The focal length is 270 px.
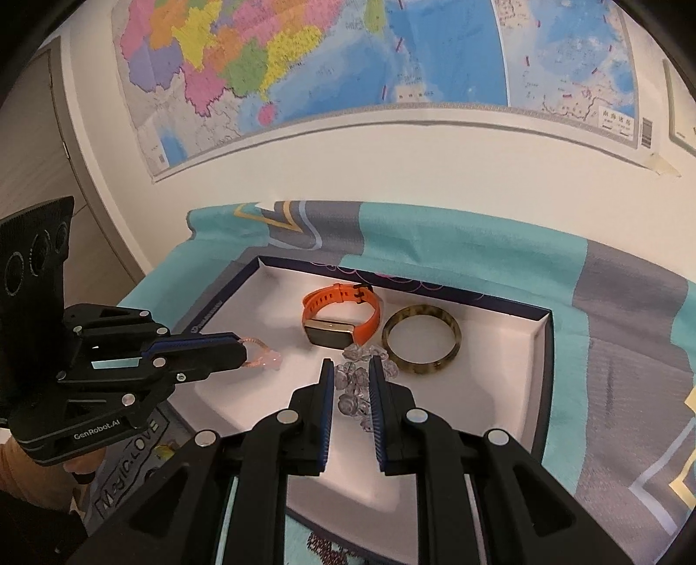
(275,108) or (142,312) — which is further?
(275,108)

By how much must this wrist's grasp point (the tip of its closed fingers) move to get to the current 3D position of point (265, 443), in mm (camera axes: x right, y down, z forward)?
(-25, 4, -64)

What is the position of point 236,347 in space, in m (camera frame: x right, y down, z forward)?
(-0.062, 0.025, 0.135)

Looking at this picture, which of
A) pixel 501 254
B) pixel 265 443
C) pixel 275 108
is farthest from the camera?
pixel 275 108

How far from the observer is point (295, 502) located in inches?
5.20

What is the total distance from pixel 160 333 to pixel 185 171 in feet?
1.58

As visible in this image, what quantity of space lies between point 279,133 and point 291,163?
0.05m

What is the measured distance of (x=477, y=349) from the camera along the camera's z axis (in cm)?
18.5

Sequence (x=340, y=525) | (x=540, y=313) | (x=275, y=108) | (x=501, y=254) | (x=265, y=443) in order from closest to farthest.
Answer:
(x=265, y=443) < (x=340, y=525) < (x=540, y=313) < (x=501, y=254) < (x=275, y=108)

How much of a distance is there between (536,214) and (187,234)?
76.1 cm

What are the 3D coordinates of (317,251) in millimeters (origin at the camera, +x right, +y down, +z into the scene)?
(-42, -65, 349)

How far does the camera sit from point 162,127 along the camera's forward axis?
36.4cm

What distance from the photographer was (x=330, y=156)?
0.28 m

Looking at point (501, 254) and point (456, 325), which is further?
point (501, 254)

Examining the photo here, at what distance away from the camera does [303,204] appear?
33.7 centimetres

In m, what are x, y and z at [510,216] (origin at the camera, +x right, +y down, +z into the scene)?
(0.162, -0.085, 0.222)

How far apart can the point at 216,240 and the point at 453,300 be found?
1.386ft

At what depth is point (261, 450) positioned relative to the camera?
62mm

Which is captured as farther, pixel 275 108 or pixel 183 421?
pixel 275 108

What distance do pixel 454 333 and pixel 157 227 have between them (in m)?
0.95

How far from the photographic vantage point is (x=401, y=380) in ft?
0.60

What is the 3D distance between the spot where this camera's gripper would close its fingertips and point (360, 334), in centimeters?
7.3

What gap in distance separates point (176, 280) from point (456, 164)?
424mm

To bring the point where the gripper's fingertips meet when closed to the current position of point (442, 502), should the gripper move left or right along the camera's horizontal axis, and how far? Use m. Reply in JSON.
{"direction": "right", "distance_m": 0.020}

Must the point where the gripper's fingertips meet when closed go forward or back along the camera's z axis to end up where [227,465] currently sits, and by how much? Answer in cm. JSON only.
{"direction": "back", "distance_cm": 6.6}

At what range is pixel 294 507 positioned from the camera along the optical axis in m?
0.13

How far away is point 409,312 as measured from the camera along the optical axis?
21.9 centimetres
